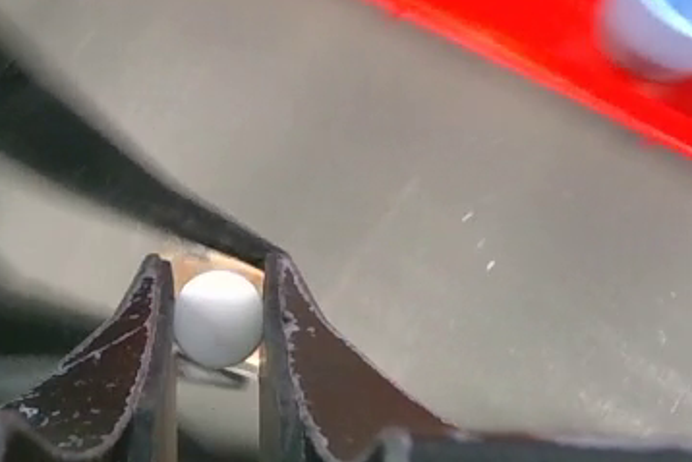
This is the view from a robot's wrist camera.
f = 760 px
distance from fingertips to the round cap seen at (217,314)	3.1 cm
